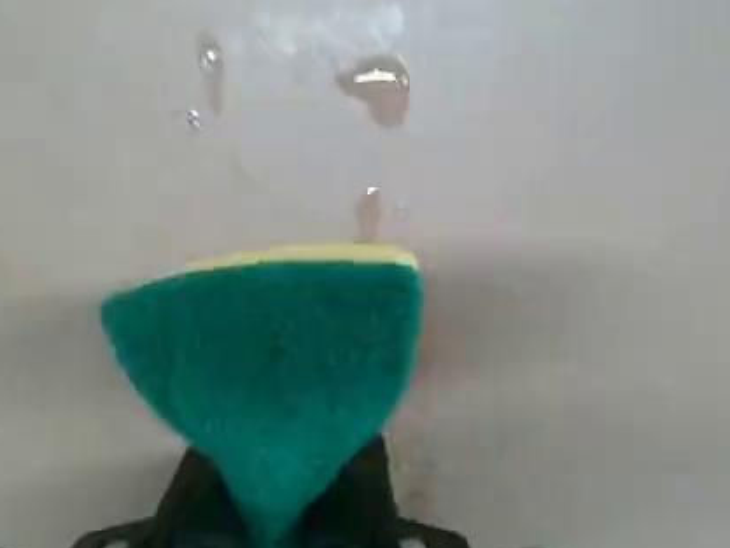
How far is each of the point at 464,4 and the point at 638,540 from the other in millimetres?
165

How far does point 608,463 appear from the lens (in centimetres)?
20.5

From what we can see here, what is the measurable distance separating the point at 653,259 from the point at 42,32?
0.183m

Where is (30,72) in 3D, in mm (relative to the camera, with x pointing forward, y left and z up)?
(183, 94, 56)

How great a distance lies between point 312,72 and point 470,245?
0.065 meters

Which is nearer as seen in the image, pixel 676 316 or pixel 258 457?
pixel 258 457

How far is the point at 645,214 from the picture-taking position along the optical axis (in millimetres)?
193

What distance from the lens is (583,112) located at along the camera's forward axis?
188 mm

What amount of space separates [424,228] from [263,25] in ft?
0.235

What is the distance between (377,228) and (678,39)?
9.6cm

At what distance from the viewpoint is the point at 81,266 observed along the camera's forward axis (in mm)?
192

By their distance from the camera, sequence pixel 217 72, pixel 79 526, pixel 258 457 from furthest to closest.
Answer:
1. pixel 79 526
2. pixel 217 72
3. pixel 258 457

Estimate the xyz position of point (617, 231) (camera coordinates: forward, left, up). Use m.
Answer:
(0.194, -0.071, 0.012)

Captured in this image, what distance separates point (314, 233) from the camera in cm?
19.2

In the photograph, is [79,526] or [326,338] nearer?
[326,338]

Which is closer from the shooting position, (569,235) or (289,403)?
(289,403)

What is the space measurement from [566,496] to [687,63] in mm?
128

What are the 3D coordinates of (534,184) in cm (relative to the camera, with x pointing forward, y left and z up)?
(19.1, -4.7, 2.5)

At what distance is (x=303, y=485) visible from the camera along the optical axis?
0.403ft

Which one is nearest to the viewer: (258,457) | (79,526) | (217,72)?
(258,457)

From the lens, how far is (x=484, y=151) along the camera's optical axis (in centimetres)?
18.9

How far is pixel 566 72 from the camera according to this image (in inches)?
7.32

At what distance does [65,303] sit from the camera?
194 mm
